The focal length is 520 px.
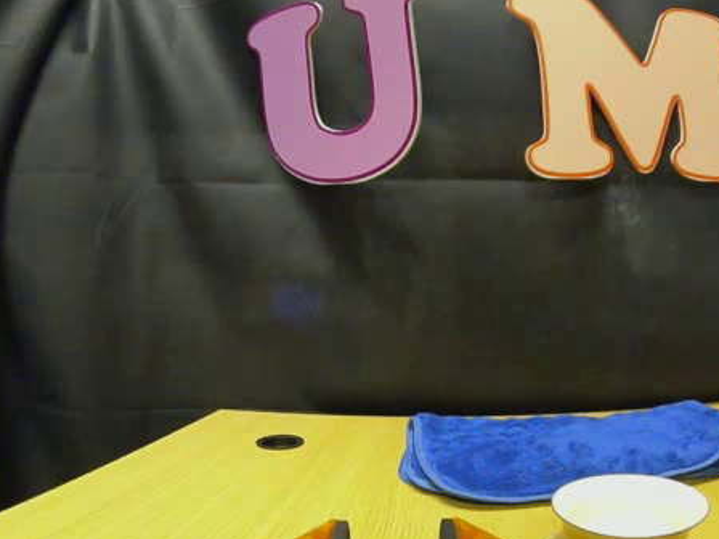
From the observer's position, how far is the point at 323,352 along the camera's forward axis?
68.1 centimetres

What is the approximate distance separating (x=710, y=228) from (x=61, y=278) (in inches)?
32.81

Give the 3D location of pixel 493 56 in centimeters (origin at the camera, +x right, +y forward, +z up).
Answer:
(16.3, 59.6, 31.1)

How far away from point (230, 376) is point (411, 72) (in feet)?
1.646

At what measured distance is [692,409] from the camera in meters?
0.449

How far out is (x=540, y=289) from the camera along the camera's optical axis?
0.609 metres

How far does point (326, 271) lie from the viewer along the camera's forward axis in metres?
0.674

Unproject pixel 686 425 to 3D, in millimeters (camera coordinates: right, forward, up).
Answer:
(316, 412, -170)

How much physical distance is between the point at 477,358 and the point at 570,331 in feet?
0.413

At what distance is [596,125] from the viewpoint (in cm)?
57.0

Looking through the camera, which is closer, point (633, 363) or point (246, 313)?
point (633, 363)

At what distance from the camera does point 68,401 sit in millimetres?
591

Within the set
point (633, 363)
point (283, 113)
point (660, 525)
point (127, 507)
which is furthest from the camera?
point (283, 113)

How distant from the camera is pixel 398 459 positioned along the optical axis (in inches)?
18.72

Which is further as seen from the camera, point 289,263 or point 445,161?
point 289,263

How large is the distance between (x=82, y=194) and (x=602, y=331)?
0.701 metres

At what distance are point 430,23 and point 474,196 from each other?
27.3 cm

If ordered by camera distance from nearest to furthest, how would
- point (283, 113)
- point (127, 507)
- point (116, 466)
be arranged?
point (127, 507) < point (116, 466) < point (283, 113)

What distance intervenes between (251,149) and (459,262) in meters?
0.330

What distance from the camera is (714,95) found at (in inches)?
21.22

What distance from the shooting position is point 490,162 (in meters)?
0.606

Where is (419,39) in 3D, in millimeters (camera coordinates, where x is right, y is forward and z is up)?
(71, 611, 341)

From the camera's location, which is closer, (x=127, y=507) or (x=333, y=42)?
(x=127, y=507)
